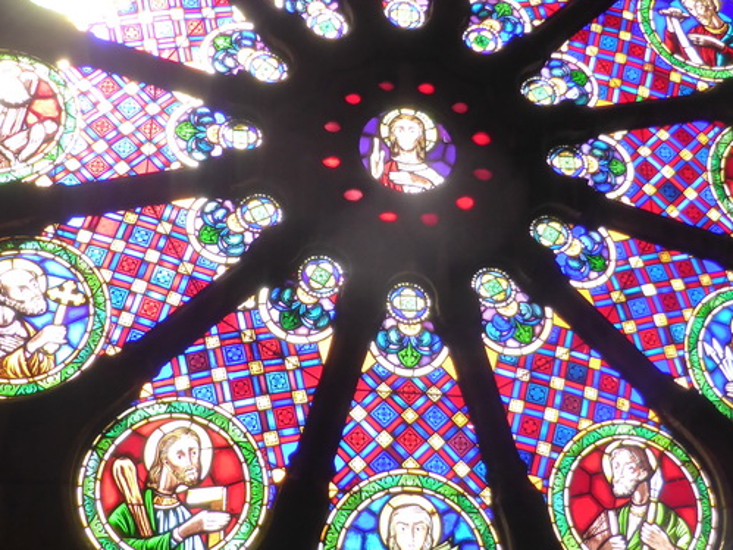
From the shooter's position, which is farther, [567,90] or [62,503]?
[567,90]

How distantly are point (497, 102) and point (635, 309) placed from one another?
1336 millimetres

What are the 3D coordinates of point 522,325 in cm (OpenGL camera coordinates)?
(76, -25, -706)

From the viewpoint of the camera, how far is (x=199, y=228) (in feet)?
23.3

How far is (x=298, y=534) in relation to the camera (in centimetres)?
631

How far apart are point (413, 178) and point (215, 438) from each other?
1779 mm

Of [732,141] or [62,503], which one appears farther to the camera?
[732,141]

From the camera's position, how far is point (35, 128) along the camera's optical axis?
713 centimetres

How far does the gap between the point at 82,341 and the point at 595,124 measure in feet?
9.52

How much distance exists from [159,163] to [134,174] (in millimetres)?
161

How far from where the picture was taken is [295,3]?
25.6ft

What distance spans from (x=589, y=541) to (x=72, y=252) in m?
2.74

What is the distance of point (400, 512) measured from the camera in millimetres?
6475

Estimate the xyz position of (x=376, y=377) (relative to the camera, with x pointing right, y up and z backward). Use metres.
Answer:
(0.05, -0.48, -6.85)

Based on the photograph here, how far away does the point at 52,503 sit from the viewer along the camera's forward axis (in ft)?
20.2

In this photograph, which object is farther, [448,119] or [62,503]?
[448,119]

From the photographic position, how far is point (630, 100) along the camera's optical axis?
7794mm

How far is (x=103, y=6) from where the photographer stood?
7545 mm

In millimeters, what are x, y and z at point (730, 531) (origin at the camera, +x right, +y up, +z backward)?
(1649, -1160, -6571)

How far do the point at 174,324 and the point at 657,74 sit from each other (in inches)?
120

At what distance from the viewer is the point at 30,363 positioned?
21.4ft
